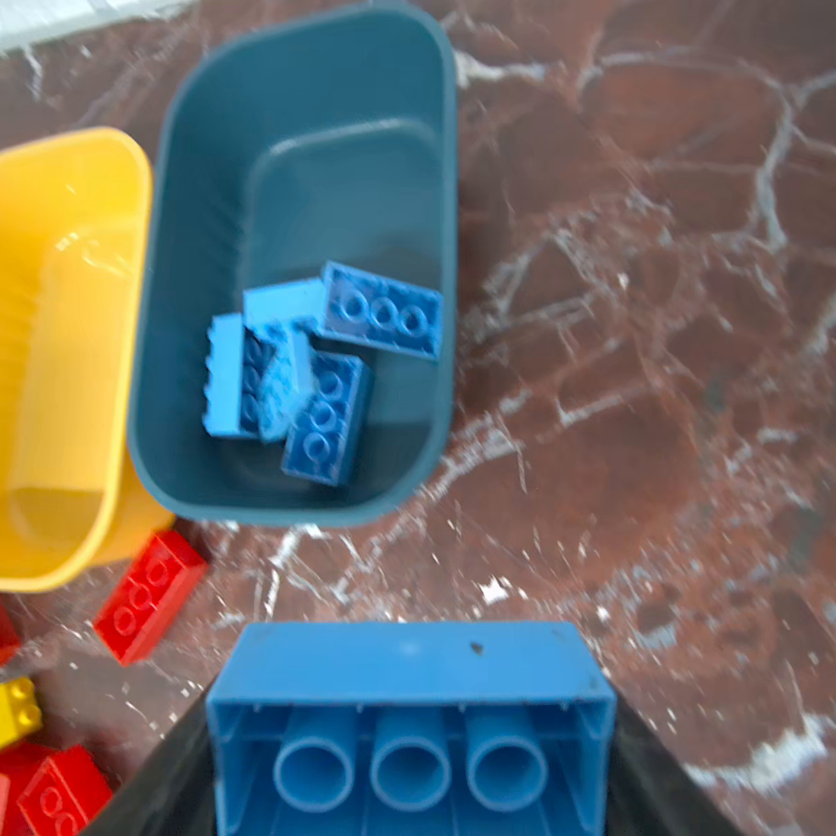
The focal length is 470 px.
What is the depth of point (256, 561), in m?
0.28
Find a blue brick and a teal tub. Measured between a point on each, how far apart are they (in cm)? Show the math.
Blue brick: pixel (405, 673), depth ≈ 8.9 cm
Teal tub: pixel (331, 95), depth ≈ 28.1 cm
Offset across the image ≈ 23.1 cm
Depth offset = 28.1 - 8.9 = 19.2 cm
Straight-line distance = √(offset across the image² + depth offset²) = √(23.1² + 19.2²) = 30.0 cm
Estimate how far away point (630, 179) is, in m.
0.26
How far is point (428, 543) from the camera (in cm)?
25.2
